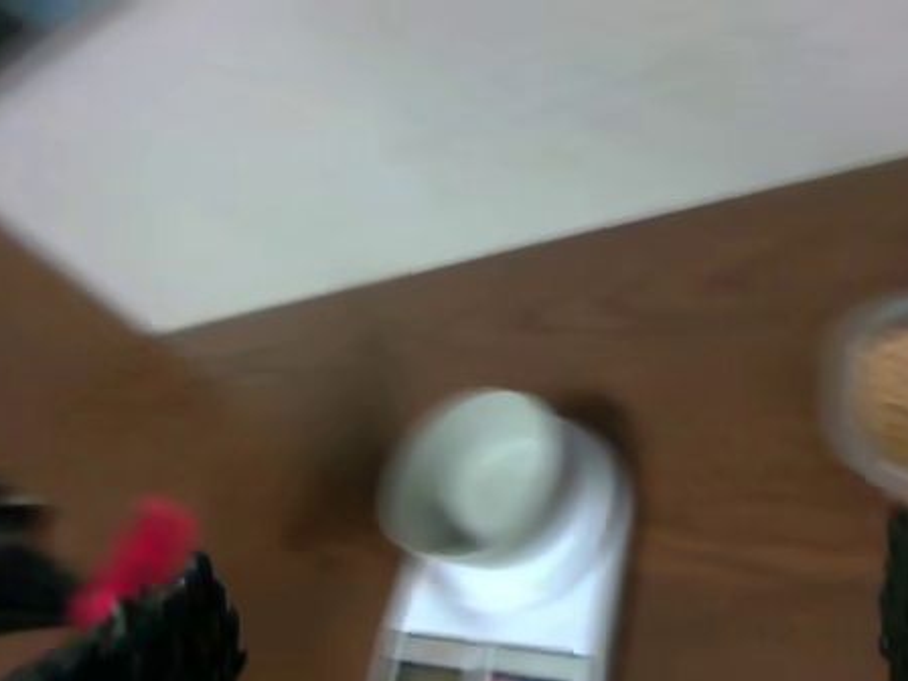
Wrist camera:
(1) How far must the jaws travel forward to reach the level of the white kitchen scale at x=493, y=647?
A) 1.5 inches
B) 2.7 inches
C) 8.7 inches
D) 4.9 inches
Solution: C)
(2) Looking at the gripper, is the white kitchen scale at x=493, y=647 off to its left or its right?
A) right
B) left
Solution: B)
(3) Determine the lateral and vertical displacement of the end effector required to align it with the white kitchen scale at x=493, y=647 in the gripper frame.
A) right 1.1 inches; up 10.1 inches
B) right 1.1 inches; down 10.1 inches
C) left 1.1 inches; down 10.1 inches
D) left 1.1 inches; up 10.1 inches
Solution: C)
